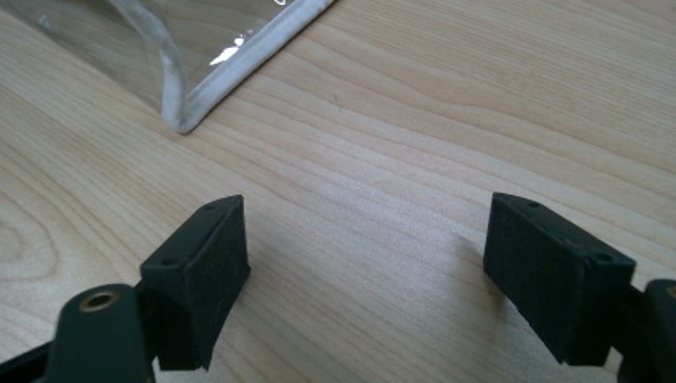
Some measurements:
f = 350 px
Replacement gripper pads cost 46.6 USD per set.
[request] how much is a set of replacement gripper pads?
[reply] 46.6 USD
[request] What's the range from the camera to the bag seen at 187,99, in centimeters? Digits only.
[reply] 13.0
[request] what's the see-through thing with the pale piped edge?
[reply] Looks like a clear plastic pouch or bag
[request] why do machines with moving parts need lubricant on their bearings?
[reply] It reduces friction, which cuts down on wear and heat.
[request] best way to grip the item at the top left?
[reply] Pinch it gently by its raised edging, since the rest looks smooth and flexible.
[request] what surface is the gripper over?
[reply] Light wood-grain tabletop
